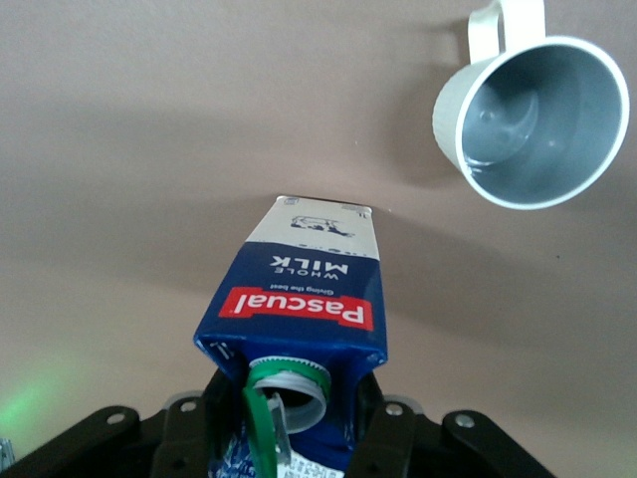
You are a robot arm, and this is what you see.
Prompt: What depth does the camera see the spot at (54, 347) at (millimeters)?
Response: ~407 millimeters

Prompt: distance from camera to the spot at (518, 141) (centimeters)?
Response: ~27.5 centimeters

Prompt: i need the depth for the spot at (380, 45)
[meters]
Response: ~0.267 meters

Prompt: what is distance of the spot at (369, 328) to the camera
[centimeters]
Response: ~13.5 centimeters

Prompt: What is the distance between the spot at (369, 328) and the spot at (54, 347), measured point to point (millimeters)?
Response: ~414 millimeters

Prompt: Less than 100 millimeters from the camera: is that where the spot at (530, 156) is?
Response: no

